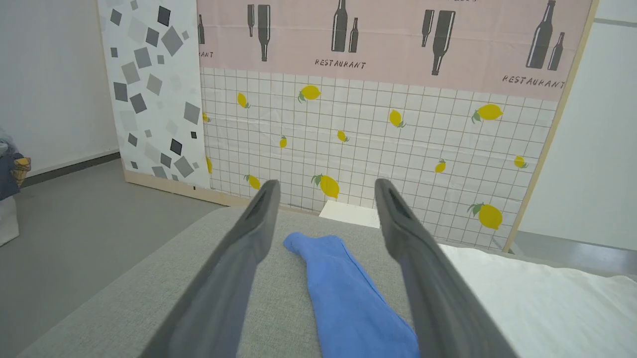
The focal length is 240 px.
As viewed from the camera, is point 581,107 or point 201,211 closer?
point 581,107

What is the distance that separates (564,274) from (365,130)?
65.9cm

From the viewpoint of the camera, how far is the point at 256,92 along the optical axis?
0.972 metres

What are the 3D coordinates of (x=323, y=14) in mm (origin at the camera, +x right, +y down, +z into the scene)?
(26, -524, 816)

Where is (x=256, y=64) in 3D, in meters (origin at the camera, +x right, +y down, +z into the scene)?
(-0.228, -0.405, 0.936)

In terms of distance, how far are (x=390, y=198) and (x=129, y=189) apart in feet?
5.287

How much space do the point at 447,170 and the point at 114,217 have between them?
55.65 inches

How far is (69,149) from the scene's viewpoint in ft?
4.620

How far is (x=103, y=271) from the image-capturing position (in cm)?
80.6

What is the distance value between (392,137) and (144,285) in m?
0.808

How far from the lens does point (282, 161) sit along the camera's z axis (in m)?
1.044

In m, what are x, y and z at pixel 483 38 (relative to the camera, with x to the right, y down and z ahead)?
(0.507, -0.399, 0.720)

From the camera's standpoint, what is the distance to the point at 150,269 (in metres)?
0.330

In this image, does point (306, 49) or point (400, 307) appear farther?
point (306, 49)

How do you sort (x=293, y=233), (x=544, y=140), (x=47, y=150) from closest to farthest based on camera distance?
(x=293, y=233)
(x=544, y=140)
(x=47, y=150)

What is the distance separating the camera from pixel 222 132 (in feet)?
3.539

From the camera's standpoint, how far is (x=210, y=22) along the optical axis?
3.034ft

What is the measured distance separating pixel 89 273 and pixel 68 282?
0.058 m

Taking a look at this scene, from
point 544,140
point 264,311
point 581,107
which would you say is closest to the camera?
point 264,311

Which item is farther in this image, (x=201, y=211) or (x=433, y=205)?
(x=201, y=211)

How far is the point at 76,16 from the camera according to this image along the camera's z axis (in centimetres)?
129.4

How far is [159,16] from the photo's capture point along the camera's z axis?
0.968 m

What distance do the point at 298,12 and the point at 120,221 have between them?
3.733 ft
